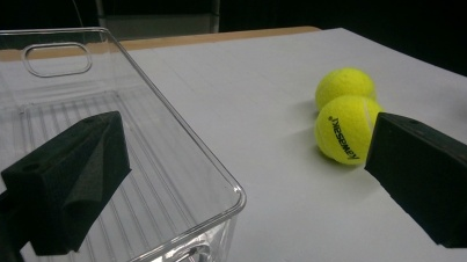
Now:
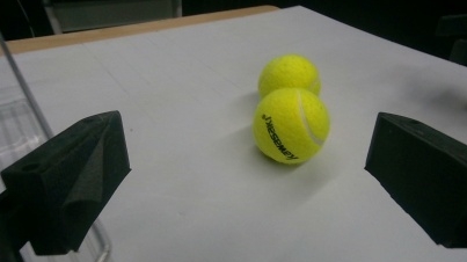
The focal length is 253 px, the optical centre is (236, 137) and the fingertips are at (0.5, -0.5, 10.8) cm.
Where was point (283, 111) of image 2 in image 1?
[350, 114]
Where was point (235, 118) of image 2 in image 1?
[293, 122]
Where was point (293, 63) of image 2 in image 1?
[353, 75]
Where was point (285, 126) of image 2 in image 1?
[352, 128]
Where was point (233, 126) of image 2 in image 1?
[292, 129]
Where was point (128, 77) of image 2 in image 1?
[193, 79]
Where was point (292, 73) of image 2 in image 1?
[352, 84]
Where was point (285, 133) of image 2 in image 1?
[351, 133]
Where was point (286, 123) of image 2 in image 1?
[353, 125]
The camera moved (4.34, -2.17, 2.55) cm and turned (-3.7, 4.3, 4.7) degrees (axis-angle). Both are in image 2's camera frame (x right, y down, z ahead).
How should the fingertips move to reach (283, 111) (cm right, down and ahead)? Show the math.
In image 1: (350, 114)
Lens distortion: small
With the camera's turn undone = (350, 114) rotated by (3.7, -4.3, -4.7) degrees = (326, 90)
Disparity in x = 326 - 283 = 43 px
Pixels from centre = 326 - 236 = 90 px
Depth = (focal length * move right - pixels from centre * move ahead) / disparity = (253 * 4.34 - 90 * 2.55) / 43 = (1098.02 - 229.5) / 43 = 868.52 / 43 = 20.2 cm
Right of the camera = (x - centre x) * depth / focal length = (283 - 236) * 20.2 / 253 = 3.8 cm
Down from the camera = (y - centre y) * depth / focal length = (111 - 137) * 20.2 / 253 = -2.1 cm
From the fingertips = (right, down, depth) - fingertips = (3.8, -2.1, 20.2) - (0.5, -0.5, 10.8) = (3.3, -1.6, 9.4) cm
Between the fingers? no
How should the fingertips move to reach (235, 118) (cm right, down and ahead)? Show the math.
In image 1: (293, 122)
Lens distortion: small
With the camera's turn undone = (293, 122) rotated by (3.7, -4.3, -4.7) degrees = (272, 102)
Disparity in x = 272 - 235 = 37 px
Pixels from centre = 272 - 236 = 36 px
Depth = (focal length * move right - pixels from centre * move ahead) / disparity = (253 * 4.34 - 36 * 2.55) / 37 = (1098.02 - 91.8) / 37 = 1006.22 / 37 = 27.2 cm
Right of the camera = (x - centre x) * depth / focal length = (235 - 236) * 27.2 / 253 = -0.1 cm
Down from the camera = (y - centre y) * depth / focal length = (118 - 137) * 27.2 / 253 = -2.0 cm
From the fingertips = (right, down, depth) - fingertips = (-0.1, -2.0, 27.2) - (0.5, -0.5, 10.8) = (-0.6, -1.5, 16.4) cm
Between the fingers? no
